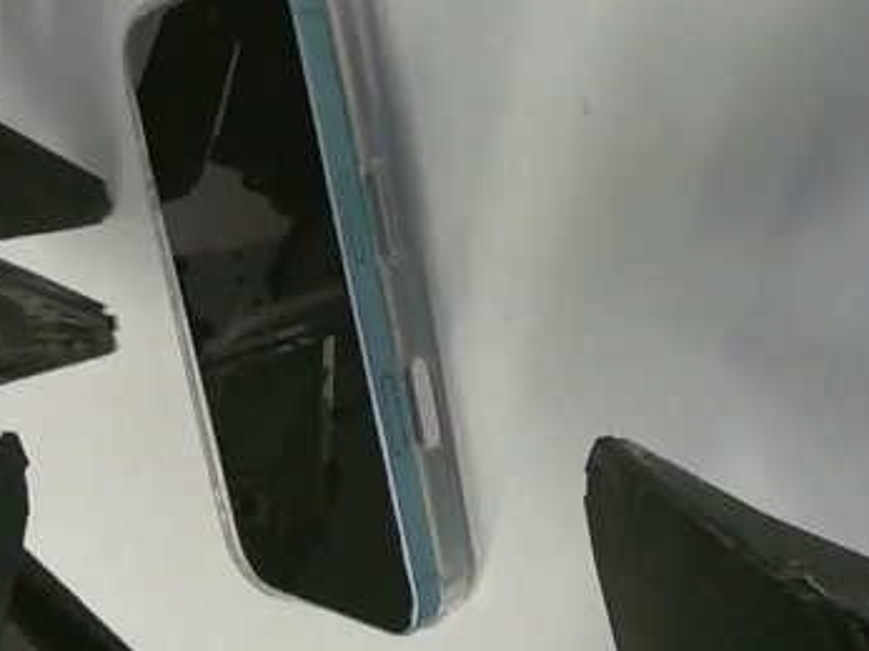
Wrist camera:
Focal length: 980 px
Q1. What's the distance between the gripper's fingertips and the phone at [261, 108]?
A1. about 0.086 m

